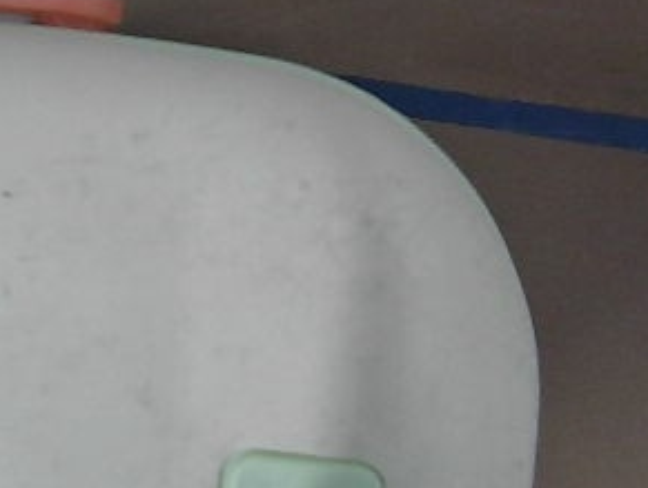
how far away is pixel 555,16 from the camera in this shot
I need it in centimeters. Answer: roughly 33 cm
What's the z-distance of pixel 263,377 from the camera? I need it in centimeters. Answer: roughly 16 cm
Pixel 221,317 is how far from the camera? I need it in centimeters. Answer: roughly 16 cm
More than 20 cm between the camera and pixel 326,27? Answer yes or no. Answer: yes
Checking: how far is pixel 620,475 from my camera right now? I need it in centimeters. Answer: roughly 35 cm
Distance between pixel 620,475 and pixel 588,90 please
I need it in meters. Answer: roughly 0.13 m
